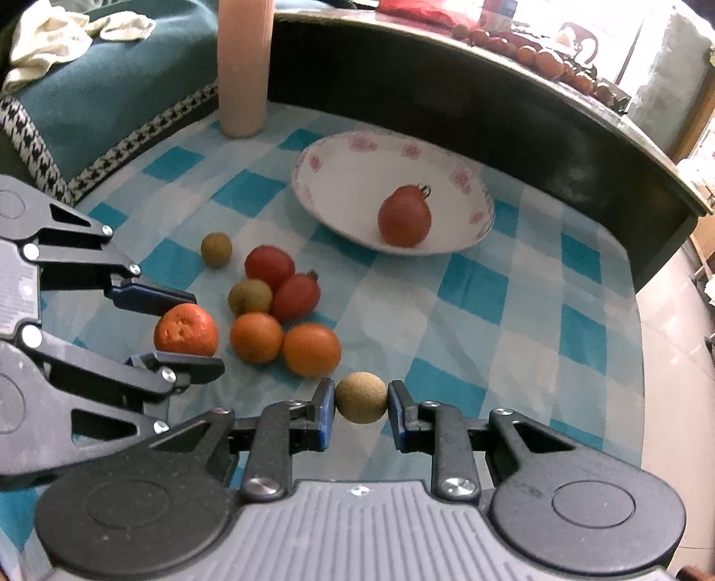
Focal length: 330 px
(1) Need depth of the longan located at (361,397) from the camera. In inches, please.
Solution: 5
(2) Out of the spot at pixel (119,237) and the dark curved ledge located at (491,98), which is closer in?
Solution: spot at pixel (119,237)
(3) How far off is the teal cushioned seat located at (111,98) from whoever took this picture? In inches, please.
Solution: 9
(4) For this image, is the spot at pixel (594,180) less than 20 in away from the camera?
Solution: yes
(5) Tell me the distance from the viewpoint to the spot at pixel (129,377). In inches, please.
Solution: 4
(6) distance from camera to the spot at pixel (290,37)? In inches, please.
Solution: 12
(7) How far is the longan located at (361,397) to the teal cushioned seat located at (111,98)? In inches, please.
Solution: 15
